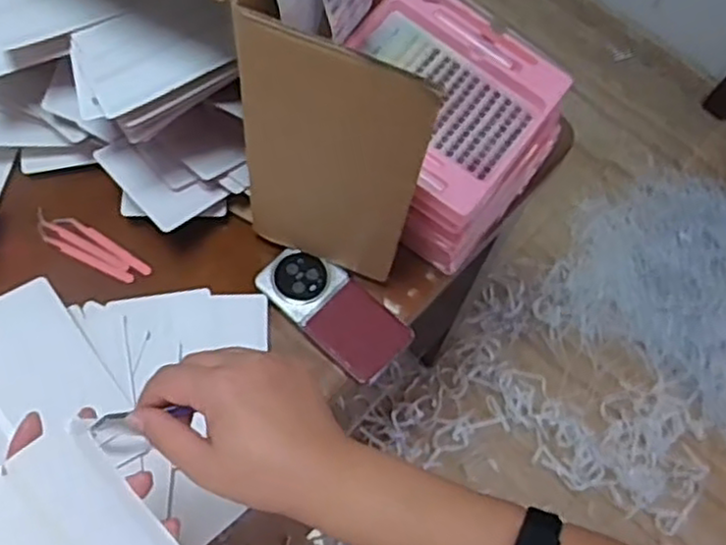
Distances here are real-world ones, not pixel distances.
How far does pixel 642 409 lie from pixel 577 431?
0.523 ft

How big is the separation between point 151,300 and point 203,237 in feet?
0.308

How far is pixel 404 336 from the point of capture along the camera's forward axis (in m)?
0.736

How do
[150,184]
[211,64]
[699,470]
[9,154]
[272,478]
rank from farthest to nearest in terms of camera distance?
[699,470]
[9,154]
[150,184]
[211,64]
[272,478]

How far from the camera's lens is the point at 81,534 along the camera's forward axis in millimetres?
402

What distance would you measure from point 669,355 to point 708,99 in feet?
2.393

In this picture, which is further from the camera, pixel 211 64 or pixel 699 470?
pixel 699 470

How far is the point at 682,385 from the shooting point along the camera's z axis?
162.0cm

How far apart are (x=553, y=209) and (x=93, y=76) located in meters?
1.337

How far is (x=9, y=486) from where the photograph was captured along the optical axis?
386 mm

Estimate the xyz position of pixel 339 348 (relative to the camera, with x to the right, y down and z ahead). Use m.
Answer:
(-0.025, 0.080, 0.740)

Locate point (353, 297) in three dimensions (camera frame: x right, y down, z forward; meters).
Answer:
(-0.012, 0.028, 0.774)

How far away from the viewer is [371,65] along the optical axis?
1.601 ft

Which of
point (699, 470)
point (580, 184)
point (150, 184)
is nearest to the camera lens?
point (150, 184)

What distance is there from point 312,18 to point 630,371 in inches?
50.57

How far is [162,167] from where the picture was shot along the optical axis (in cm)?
73.2

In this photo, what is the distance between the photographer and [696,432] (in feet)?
5.216

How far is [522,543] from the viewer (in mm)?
395

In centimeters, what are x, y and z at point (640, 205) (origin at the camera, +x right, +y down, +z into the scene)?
(67.4, -15.8, 180.1)

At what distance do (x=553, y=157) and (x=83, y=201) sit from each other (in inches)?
21.83

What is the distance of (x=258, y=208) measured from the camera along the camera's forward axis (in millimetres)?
735

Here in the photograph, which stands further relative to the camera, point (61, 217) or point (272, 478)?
point (61, 217)
